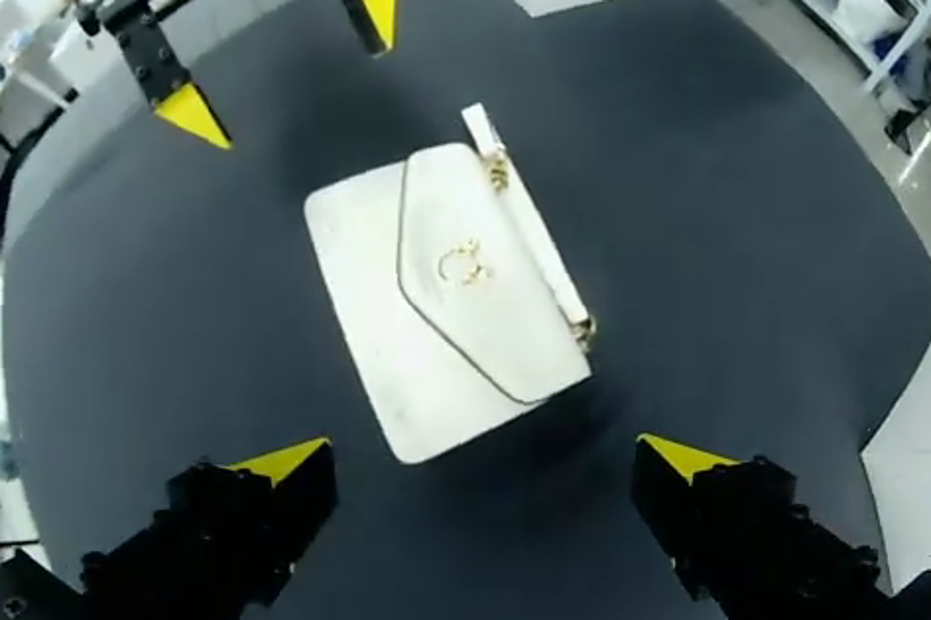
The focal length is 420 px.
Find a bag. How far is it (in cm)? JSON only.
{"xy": [451, 296], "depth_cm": 25.6}
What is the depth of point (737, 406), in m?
0.280
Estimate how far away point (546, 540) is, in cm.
26.1
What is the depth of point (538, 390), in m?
0.239
